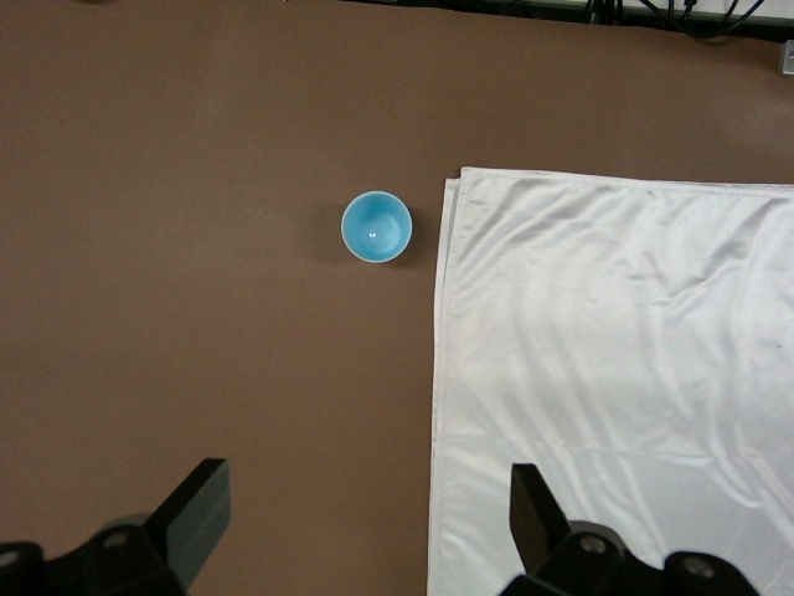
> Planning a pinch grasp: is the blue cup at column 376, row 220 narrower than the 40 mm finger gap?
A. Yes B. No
B
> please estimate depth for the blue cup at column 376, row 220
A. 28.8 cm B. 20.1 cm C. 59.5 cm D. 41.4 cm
C
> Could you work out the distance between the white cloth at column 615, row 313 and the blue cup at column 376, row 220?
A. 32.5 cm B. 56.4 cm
A
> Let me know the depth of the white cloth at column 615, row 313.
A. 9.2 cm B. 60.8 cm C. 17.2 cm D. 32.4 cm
B
